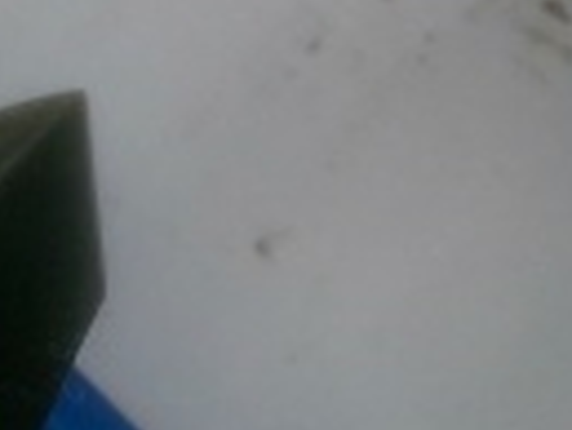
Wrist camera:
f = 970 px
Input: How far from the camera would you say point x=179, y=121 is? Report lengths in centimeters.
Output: roughly 35.7 centimeters
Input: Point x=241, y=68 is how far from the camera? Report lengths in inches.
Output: roughly 13.7 inches
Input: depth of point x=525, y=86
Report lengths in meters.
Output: roughly 0.333 meters
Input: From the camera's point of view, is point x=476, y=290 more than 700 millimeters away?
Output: no
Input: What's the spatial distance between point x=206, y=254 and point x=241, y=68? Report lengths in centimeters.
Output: roughly 7.0 centimeters
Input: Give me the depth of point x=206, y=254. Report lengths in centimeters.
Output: roughly 36.4 centimeters
